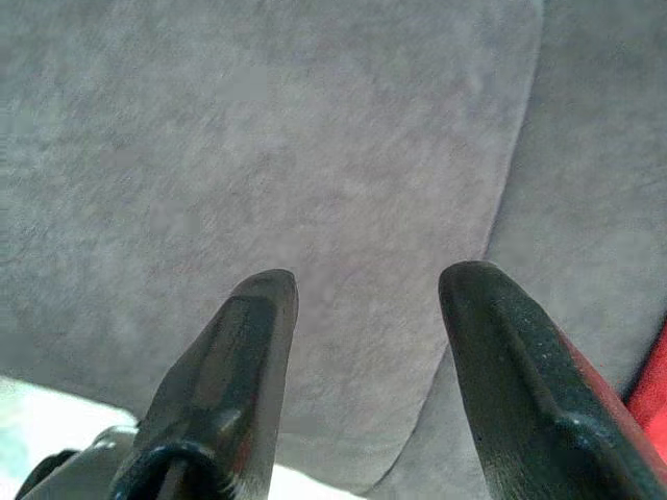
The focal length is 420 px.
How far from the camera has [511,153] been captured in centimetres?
29.1

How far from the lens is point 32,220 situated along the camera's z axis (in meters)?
0.20

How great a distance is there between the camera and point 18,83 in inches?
7.64

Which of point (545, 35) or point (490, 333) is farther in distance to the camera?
point (545, 35)

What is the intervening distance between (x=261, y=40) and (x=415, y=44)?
0.320 feet

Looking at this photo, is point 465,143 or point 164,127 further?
point 465,143

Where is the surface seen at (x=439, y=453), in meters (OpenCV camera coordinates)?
(0.074, 0.146, 0.281)

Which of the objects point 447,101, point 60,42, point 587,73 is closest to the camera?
point 60,42

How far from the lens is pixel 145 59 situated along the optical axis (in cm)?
20.7

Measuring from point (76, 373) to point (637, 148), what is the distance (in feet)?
1.32

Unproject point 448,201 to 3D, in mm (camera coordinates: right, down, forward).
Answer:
(73, -23, 260)

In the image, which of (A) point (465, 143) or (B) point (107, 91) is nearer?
(B) point (107, 91)

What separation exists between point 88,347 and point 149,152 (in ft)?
0.36

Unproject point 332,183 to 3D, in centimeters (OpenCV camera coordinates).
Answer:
(0.1, -3.0, 23.1)

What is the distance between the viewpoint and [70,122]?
0.20 meters

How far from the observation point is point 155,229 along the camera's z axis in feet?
0.69

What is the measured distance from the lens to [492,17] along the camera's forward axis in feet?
0.97

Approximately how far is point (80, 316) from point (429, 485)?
24.8 cm

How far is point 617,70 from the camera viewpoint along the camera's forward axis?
328 mm

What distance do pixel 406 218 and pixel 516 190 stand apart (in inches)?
3.70

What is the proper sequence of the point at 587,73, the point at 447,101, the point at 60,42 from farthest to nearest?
the point at 587,73 → the point at 447,101 → the point at 60,42

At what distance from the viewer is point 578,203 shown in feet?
0.95

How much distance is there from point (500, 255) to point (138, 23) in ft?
0.82
